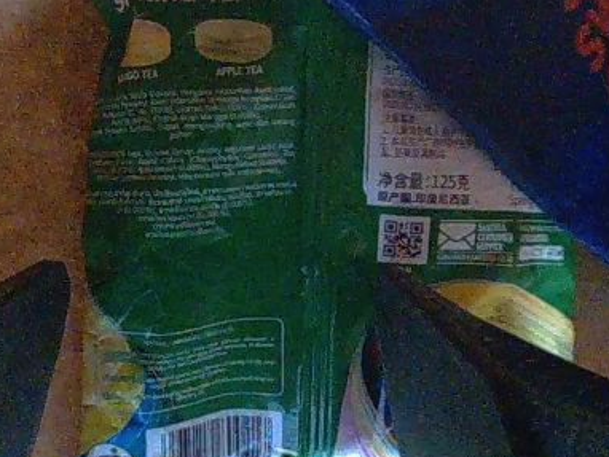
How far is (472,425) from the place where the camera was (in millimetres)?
97

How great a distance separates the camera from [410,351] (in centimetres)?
12.6

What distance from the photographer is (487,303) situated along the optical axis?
0.487 feet

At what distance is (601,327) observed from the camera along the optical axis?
0.567 feet

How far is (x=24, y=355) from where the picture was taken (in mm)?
126

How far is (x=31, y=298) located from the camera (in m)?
0.127

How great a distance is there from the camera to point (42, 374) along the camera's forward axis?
140mm

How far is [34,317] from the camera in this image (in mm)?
130
